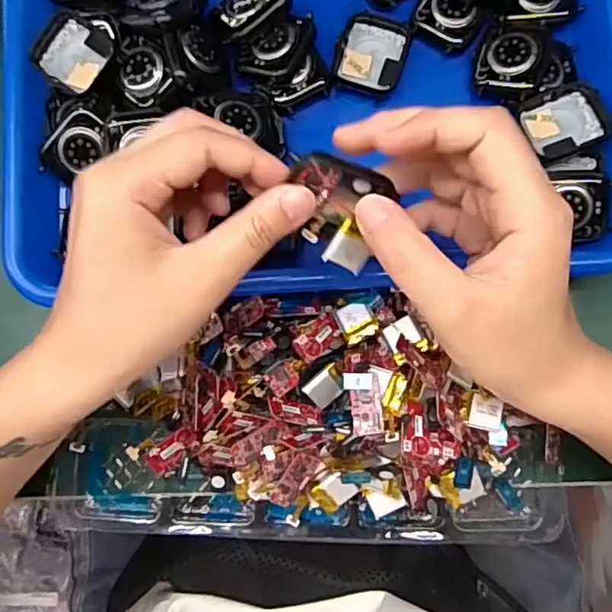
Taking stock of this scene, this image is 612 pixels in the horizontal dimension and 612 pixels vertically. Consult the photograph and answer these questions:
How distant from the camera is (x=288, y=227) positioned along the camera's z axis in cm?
23.4

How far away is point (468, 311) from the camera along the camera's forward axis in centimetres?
22.4

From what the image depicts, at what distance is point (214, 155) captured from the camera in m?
0.228

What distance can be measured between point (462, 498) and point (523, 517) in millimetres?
42

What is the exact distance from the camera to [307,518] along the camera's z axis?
31.7 centimetres

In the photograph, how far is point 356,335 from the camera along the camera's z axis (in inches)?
12.01

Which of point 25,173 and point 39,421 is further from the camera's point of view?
point 25,173

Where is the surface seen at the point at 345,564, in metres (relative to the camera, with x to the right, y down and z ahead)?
(0.025, 0.164, 0.385)

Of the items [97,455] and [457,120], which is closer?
[457,120]

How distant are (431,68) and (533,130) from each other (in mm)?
65

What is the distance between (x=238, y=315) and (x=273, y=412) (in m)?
0.052

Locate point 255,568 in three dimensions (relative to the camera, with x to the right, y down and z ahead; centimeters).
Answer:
(-3.3, 17.0, 39.3)

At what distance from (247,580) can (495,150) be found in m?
0.315

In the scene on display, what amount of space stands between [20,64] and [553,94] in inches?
11.03

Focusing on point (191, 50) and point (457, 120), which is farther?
point (191, 50)

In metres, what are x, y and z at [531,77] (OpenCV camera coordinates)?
(0.118, -0.120, 0.317)

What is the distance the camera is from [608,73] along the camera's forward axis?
0.318m

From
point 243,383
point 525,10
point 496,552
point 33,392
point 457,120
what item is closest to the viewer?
point 457,120

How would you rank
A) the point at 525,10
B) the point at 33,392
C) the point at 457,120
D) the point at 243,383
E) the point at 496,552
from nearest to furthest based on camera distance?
the point at 457,120 < the point at 33,392 < the point at 243,383 < the point at 525,10 < the point at 496,552

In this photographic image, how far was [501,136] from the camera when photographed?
0.695ft

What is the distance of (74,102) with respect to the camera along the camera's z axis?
313 mm

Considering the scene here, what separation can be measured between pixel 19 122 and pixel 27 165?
0.022 m

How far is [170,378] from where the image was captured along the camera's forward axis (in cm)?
30.4
